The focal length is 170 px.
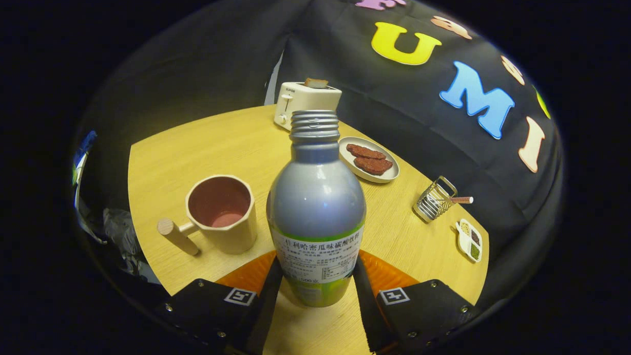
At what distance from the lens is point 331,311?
0.168 m

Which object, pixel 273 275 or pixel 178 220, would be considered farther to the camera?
pixel 178 220

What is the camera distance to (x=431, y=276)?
0.741ft

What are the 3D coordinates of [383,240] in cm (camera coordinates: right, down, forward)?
(13.2, 14.0, 28.7)

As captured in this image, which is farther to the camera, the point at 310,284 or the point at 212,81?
the point at 212,81

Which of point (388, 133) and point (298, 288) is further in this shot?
point (388, 133)

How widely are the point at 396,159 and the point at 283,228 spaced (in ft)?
1.892

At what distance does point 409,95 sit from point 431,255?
25.15 inches

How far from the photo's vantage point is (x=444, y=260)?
258mm

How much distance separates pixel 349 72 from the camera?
0.621m

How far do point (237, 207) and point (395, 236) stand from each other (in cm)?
30.5

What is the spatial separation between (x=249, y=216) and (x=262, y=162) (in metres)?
0.248

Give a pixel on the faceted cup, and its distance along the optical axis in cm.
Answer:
[222, 211], 23.1 cm

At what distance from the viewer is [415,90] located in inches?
19.47

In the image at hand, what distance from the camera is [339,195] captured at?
8.2 centimetres

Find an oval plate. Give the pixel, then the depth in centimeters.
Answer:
(369, 160), 44.5 centimeters

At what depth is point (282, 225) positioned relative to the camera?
3.30 inches

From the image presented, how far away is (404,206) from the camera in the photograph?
0.374 meters

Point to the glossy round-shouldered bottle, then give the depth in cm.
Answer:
(316, 211), 7.8 cm

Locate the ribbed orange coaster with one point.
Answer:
(393,275)

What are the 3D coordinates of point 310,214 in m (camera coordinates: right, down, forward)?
(-0.003, 0.020, 0.078)
